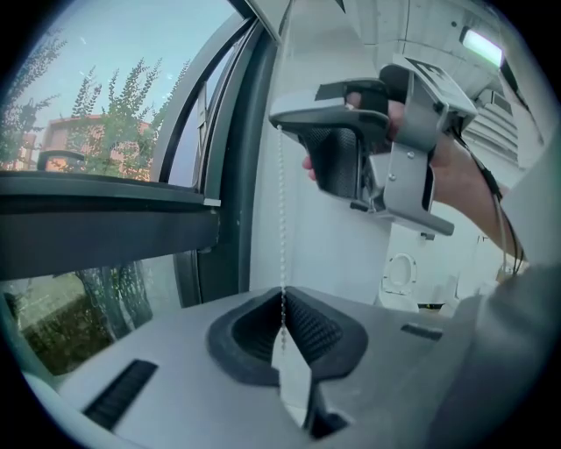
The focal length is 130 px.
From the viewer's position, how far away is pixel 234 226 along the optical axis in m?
0.220

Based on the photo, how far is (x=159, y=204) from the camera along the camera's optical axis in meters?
0.132

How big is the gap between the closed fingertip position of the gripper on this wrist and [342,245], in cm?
11.5

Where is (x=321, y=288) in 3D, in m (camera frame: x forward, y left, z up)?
(0.204, -0.067, -0.110)

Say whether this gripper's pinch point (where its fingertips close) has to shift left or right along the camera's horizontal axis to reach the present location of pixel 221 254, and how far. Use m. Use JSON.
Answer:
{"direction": "left", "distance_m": 0.123}

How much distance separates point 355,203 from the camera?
119 millimetres

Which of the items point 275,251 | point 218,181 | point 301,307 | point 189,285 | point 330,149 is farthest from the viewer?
point 189,285

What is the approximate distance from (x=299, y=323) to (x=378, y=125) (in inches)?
6.08

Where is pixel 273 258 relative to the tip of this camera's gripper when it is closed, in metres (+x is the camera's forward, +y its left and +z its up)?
(0.128, 0.024, -0.010)

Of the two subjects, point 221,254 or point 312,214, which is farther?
point 221,254

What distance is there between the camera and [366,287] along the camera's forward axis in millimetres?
174

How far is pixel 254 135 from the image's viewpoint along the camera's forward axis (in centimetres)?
21.5

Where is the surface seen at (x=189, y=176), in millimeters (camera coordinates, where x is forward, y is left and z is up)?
(258, 210, 108)

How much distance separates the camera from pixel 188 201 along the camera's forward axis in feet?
0.528

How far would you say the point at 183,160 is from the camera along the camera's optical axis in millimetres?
268

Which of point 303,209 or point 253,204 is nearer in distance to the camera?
point 303,209

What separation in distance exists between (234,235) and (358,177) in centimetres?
19.9

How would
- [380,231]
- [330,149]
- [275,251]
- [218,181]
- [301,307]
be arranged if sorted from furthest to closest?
1. [275,251]
2. [218,181]
3. [380,231]
4. [330,149]
5. [301,307]

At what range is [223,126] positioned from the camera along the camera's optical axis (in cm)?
18.9

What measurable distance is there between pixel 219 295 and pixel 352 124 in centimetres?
34.6

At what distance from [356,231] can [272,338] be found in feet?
0.550

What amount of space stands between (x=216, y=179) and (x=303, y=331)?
0.746 ft

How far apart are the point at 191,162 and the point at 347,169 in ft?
1.052

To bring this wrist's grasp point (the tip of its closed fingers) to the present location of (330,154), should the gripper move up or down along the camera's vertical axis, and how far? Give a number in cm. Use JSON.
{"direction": "up", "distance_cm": 12.0}

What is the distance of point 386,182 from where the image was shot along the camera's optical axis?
70 mm

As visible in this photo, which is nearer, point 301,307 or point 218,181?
point 301,307

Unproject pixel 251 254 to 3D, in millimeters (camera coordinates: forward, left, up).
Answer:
(253, 60, -61)
